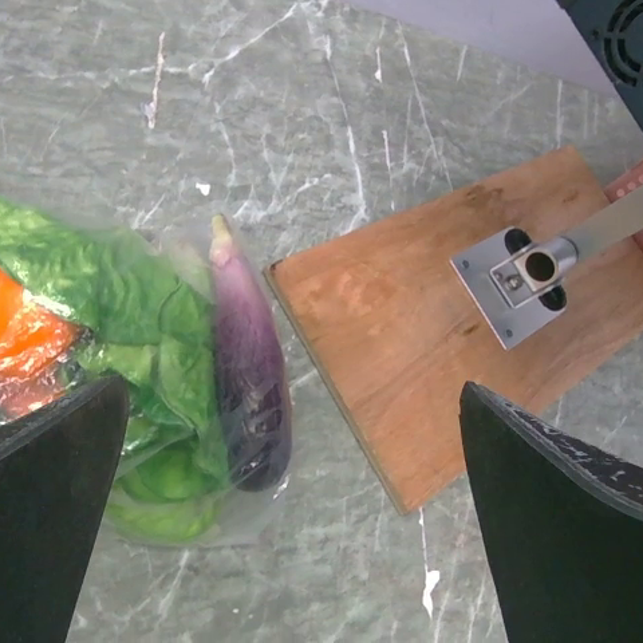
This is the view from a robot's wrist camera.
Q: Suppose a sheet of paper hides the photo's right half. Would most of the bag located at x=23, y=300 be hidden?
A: No.
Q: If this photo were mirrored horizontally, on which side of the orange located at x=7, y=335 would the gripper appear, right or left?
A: Left.
